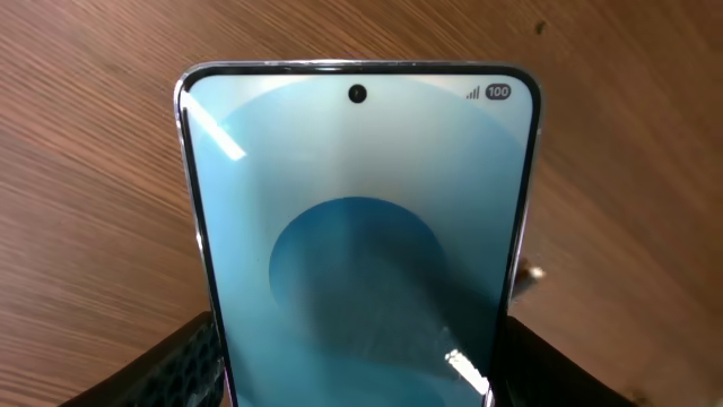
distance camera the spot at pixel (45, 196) The depth of the spot at pixel (45, 196) is 17.9 cm.
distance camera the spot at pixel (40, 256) The depth of the spot at pixel (40, 256) is 18.6 cm.
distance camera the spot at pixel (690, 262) The depth of the spot at pixel (690, 262) is 32.5 cm.
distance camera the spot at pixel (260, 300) The depth of the spot at pixel (260, 300) is 8.6 cm.
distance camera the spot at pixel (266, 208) The depth of the spot at pixel (266, 208) is 7.8 cm.
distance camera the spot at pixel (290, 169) The depth of the spot at pixel (290, 169) is 7.5 cm.
